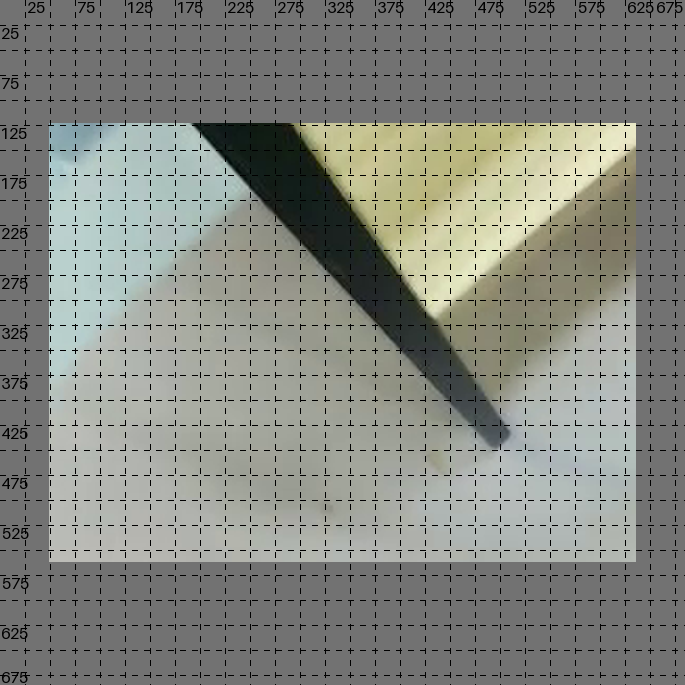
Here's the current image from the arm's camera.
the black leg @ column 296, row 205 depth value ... 12.8 centimetres
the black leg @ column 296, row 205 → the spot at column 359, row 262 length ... 2.9 centimetres
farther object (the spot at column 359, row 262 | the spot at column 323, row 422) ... The spot at column 323, row 422
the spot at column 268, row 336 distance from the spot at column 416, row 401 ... 8.9 centimetres
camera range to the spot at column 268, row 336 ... 40.6 centimetres
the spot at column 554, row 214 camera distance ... 20.3 centimetres
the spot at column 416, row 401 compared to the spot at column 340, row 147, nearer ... The spot at column 340, row 147
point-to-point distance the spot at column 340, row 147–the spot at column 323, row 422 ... 18.2 centimetres
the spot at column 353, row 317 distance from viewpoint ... 39.3 centimetres
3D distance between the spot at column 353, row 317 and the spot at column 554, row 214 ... 19.9 centimetres
